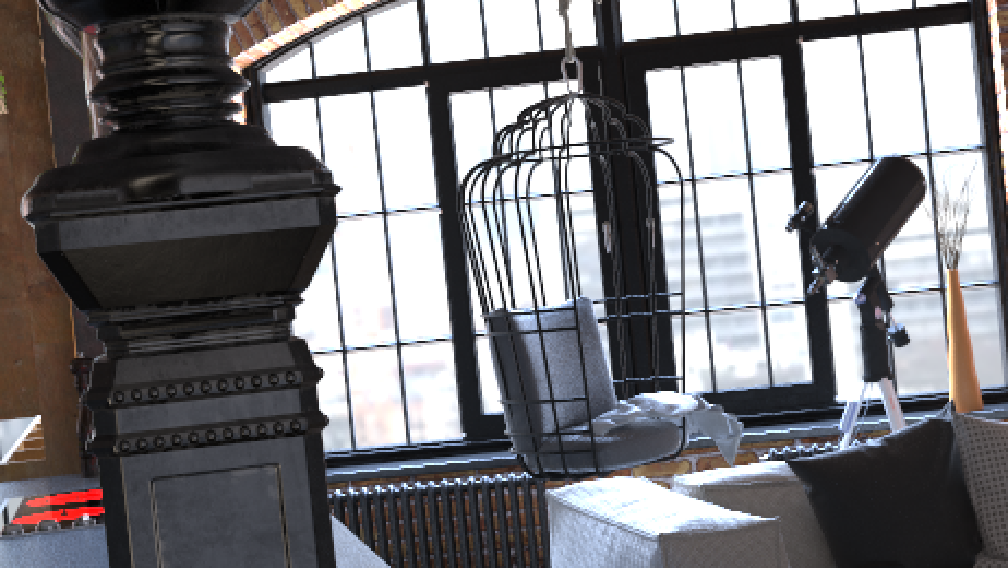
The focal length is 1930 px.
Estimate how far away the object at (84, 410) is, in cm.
435.5
